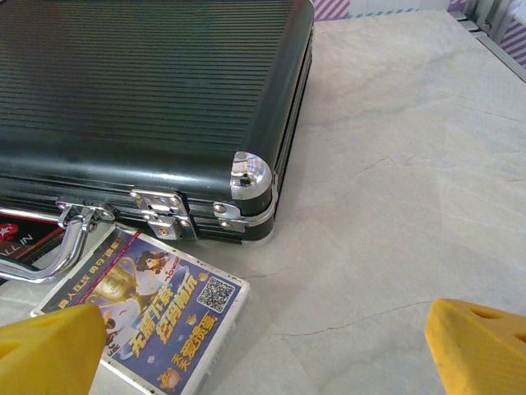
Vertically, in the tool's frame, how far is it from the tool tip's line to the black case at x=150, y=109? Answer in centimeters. Seen from the wrist camera, the black case at x=150, y=109 sits off the gripper axis vertically, at 4.0 cm up.
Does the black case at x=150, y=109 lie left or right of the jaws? Compared with the jaws, the black case at x=150, y=109 is off to the left.
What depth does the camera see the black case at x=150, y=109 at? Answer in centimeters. In camera coordinates, the black case at x=150, y=109 has a depth of 17.1 cm.
